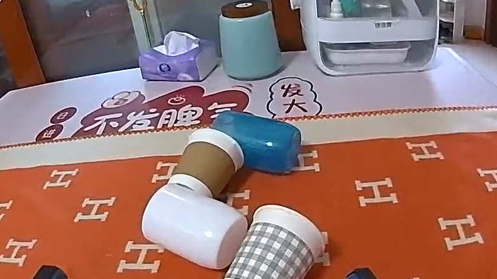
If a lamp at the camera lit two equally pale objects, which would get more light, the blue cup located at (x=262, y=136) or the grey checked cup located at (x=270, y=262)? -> the grey checked cup
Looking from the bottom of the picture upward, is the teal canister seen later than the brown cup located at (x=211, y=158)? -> yes
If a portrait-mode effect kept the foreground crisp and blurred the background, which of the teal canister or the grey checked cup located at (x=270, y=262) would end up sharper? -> the grey checked cup
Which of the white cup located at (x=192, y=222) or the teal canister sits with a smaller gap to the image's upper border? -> the teal canister
